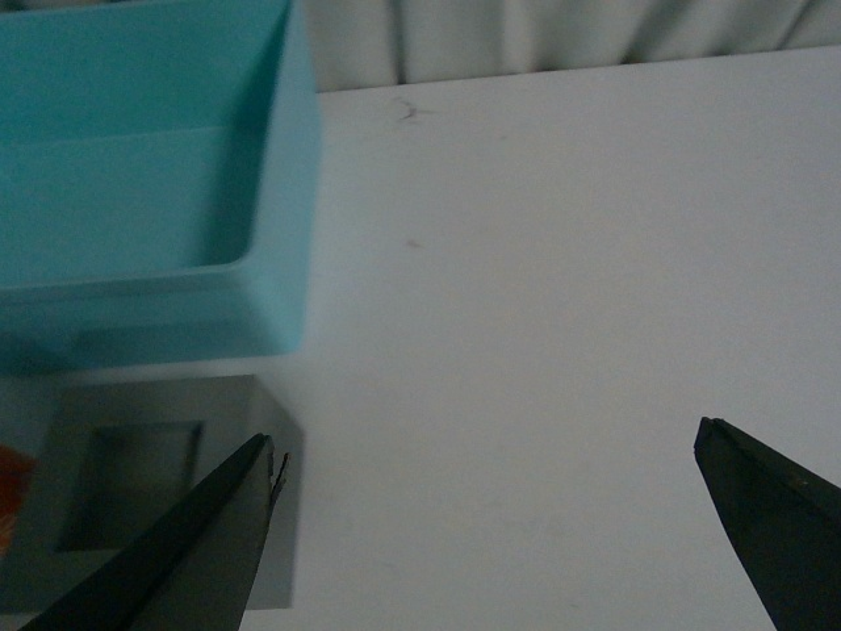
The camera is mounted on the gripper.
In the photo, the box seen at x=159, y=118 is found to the left of the gripper.
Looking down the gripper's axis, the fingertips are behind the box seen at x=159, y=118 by 0.385 metres.
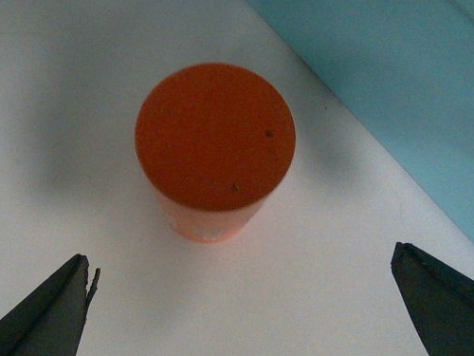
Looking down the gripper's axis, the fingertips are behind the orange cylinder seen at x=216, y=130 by 0.020 metres.
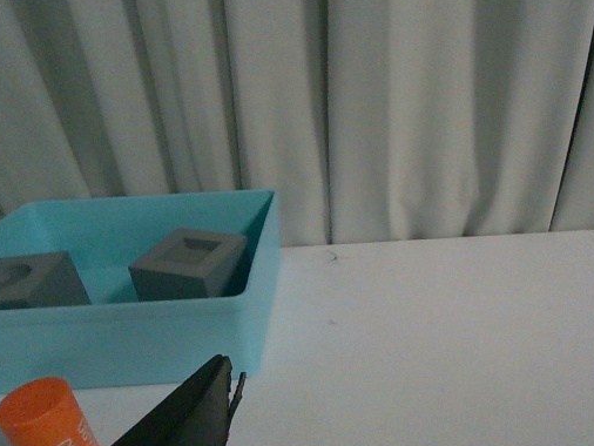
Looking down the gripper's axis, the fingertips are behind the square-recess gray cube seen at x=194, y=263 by 0.348 metres.
